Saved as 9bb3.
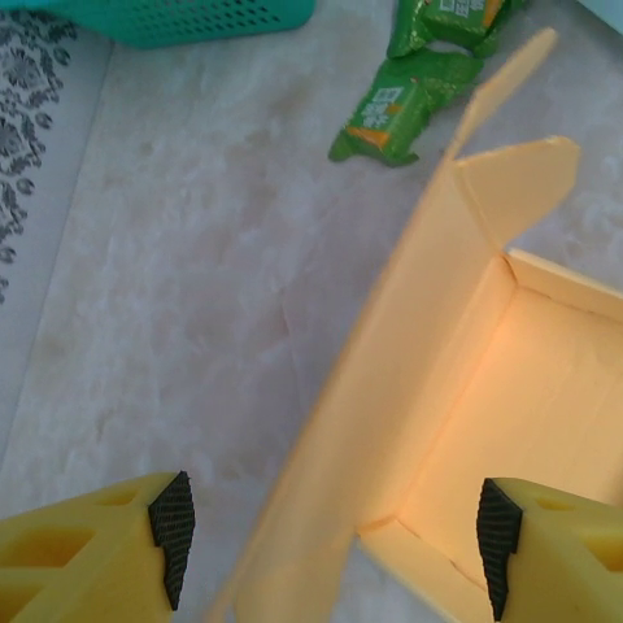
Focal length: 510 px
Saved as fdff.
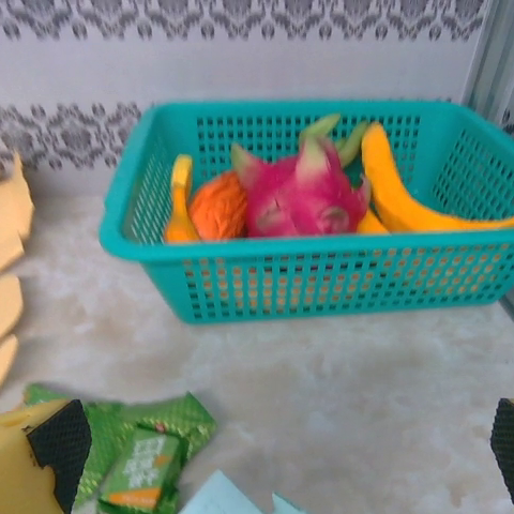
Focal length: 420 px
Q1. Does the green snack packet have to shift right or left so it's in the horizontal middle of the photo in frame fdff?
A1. right

